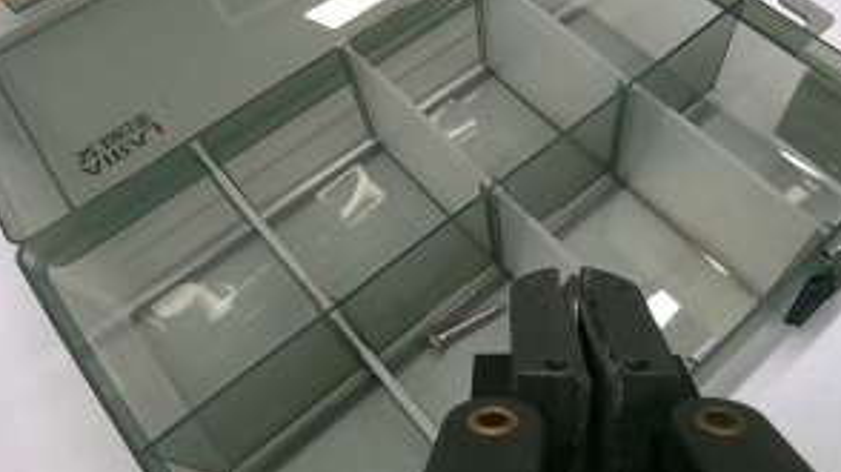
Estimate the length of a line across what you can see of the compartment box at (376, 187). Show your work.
Physical size ≈ 20.7 cm
Endpoints: (49, 313), (799, 25)
Size in pixels = √((799 - 49)² + (313 - 25)²) = 803 px
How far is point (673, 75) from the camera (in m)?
0.179
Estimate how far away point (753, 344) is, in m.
0.174
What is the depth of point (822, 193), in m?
0.193
